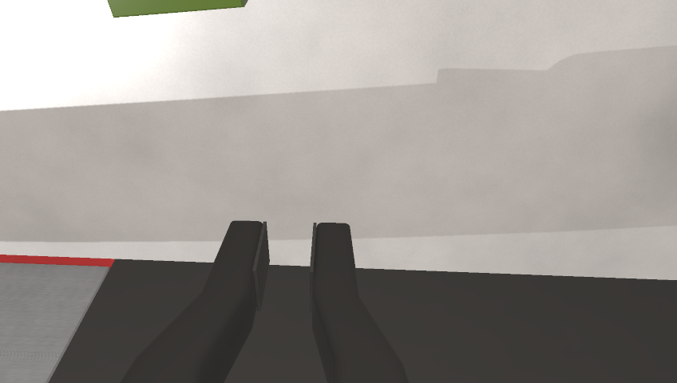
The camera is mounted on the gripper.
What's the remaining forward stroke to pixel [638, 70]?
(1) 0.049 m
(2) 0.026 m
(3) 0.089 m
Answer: (3)
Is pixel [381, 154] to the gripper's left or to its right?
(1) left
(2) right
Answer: (2)
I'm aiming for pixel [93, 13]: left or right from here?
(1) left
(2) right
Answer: (1)
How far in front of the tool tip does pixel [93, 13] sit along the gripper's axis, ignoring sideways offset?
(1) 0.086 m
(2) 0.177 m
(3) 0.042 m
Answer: (1)
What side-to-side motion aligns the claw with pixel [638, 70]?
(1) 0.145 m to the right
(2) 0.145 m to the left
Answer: (1)
